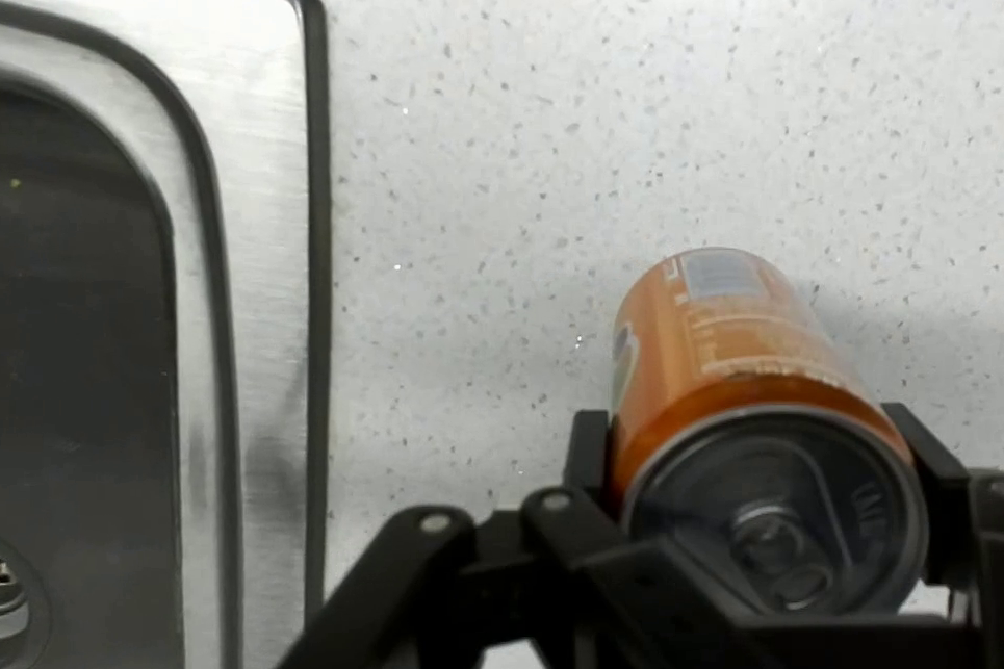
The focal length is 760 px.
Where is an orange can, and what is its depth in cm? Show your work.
Location: (761, 454)
Edges: (613, 425), (900, 435)
Size in the image = sqrt((900 - 613)^2 + (435 - 425)^2) = 287 px
Actual size: about 5.2 cm
Depth = focal length * actual size / size in the image = 760 * 5.2 / 287 = 13.8 cm
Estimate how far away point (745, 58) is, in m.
0.244
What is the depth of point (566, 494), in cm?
12.5
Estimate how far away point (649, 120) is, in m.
0.247
